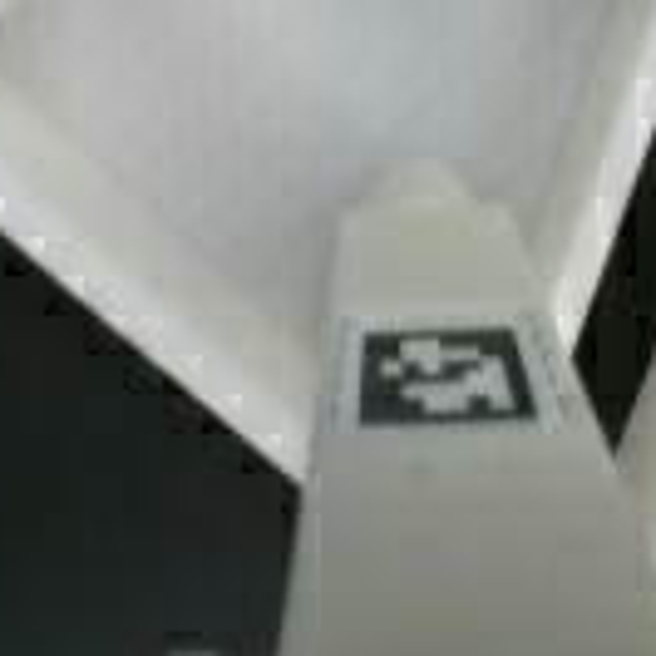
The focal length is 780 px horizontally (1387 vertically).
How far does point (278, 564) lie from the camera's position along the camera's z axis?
19.2 centimetres

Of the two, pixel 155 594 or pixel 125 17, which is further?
pixel 155 594

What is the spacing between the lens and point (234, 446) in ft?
0.614

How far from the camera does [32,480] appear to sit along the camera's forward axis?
192 millimetres

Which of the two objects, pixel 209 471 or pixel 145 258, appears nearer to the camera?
pixel 145 258

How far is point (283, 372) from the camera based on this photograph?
16.7 centimetres

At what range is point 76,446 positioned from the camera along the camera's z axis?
0.622 feet

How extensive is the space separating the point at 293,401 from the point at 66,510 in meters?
0.064

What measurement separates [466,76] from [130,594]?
4.19 inches

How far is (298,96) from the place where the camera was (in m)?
0.170

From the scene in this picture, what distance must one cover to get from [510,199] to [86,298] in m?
0.089

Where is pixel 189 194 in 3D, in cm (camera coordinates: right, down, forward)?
(-3.0, -1.7, 17.6)

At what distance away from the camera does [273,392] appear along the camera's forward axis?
0.159 m

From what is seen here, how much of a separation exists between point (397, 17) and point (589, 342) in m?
0.062

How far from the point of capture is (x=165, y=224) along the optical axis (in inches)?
6.98

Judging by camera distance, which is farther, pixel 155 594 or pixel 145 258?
pixel 155 594

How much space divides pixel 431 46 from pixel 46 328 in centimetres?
9.4

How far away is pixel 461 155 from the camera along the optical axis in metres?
0.169

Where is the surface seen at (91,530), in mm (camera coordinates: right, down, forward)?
(-56, 27, 193)

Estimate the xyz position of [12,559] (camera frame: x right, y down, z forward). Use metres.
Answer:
(-0.075, 0.031, 0.196)

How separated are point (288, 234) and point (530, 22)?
0.059m
